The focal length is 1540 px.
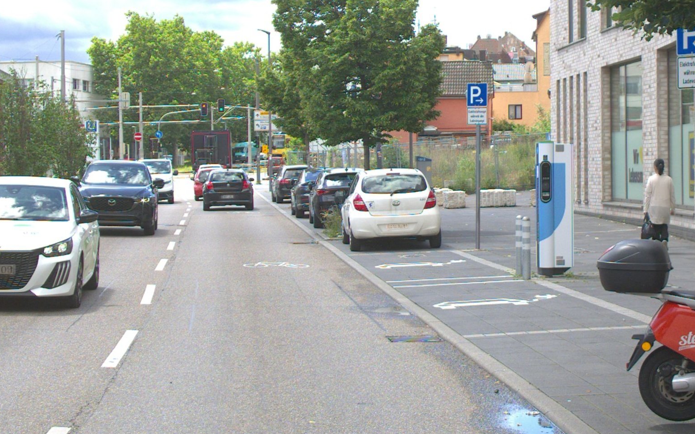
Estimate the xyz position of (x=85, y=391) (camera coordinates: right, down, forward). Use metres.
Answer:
(-1.86, 1.23, 11.01)

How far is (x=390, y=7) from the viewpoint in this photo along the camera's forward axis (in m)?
33.7

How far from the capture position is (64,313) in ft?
54.8

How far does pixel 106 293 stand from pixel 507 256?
8212 mm

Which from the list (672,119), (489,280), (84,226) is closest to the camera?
(84,226)

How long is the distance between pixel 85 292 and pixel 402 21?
1611 cm

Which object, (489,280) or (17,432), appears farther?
(489,280)

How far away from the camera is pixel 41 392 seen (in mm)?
10948

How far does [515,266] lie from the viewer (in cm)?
2323

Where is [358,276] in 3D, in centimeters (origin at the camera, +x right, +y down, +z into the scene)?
(16, 87, 2254)

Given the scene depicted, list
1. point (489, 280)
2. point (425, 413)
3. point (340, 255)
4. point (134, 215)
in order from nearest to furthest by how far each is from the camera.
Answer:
point (425, 413)
point (489, 280)
point (340, 255)
point (134, 215)

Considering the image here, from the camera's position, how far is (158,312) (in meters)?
16.9

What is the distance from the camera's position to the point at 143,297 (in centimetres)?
1889

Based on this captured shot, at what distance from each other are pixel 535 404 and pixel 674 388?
1496 millimetres

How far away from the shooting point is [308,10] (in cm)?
3355

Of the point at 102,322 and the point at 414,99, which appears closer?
the point at 102,322

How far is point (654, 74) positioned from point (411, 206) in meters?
7.72

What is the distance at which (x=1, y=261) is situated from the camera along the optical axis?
662 inches

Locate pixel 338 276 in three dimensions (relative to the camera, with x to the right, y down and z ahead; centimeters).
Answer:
(-13, 87, 2253)

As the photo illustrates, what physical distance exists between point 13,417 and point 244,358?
3.49 m

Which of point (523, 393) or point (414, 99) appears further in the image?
point (414, 99)

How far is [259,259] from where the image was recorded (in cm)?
2643

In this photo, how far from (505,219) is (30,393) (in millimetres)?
28098
